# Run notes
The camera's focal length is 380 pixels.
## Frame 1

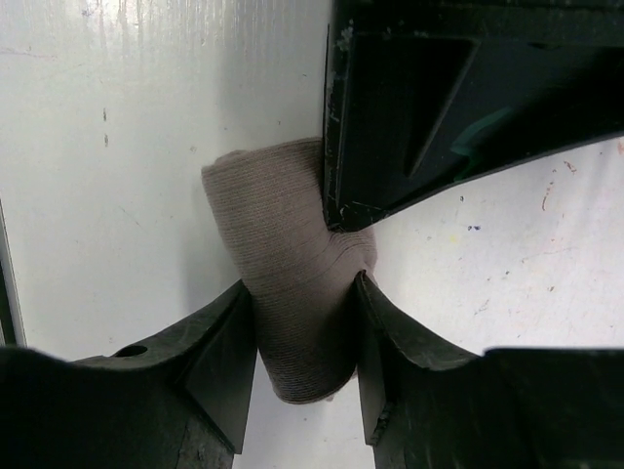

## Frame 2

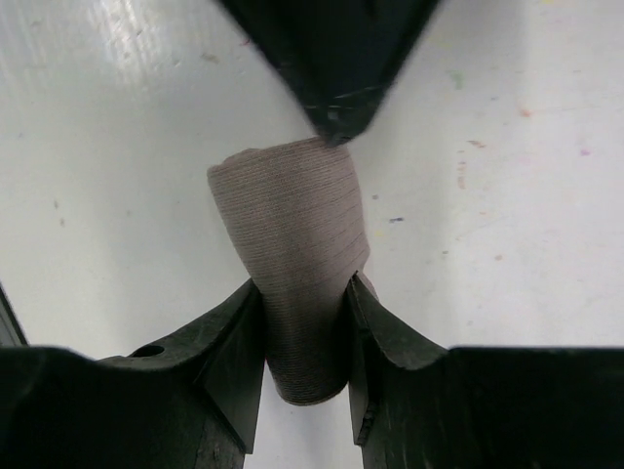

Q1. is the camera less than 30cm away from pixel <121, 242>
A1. yes

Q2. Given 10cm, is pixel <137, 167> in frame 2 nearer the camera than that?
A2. no

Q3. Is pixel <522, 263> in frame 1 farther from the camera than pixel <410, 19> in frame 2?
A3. yes

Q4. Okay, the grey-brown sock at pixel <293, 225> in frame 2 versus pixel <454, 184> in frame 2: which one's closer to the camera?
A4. the grey-brown sock at pixel <293, 225> in frame 2

